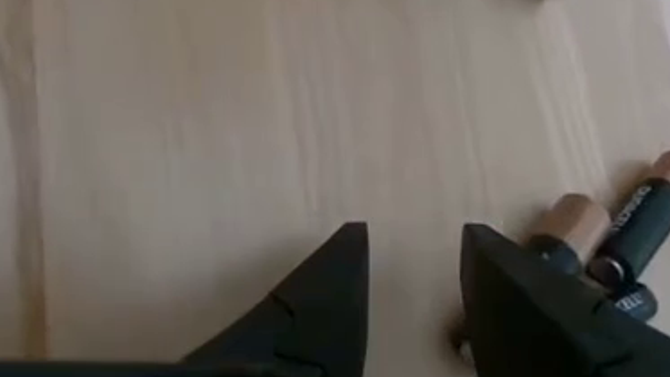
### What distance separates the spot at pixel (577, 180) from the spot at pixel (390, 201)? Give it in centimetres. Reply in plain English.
About 6.0 cm apart.

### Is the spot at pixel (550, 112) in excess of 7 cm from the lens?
Yes.

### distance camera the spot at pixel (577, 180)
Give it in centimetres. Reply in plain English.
Depth: 15.2 cm.

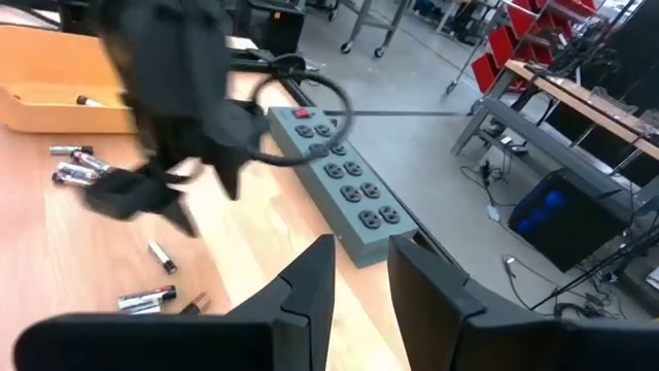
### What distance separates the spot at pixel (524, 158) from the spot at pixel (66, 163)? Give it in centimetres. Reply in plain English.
About 279.1 cm apart.

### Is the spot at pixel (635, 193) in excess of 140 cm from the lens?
Yes.

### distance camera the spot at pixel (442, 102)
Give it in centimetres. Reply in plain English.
Depth: 363.7 cm.

